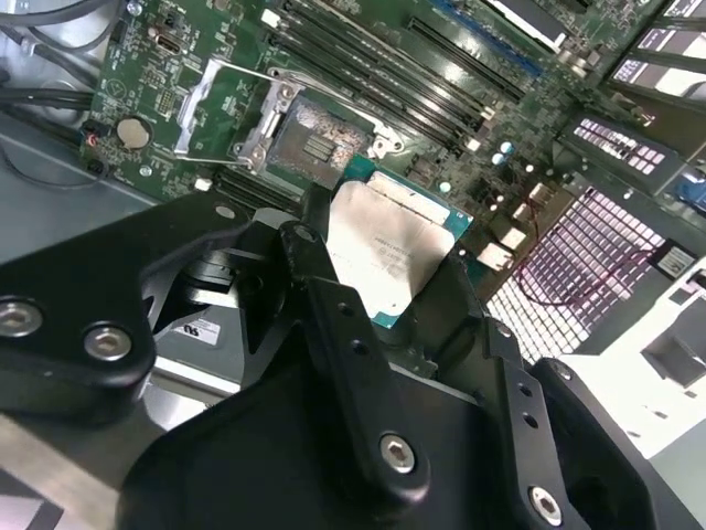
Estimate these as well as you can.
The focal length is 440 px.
**Question:** How far off is pixel x=526, y=113 from pixel x=613, y=214 in cm? Format: JSON
**Answer:** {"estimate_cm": 9.3}

**Question:** does the camera sit more than 46 centimeters from pixel x=613, y=214
Format: JSON
**Answer:** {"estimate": false}

**Question:** Which is nearer to us in this shot, pixel x=211, y=159 or pixel x=117, y=29? Format: JSON
**Answer:** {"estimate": "pixel x=117, y=29"}

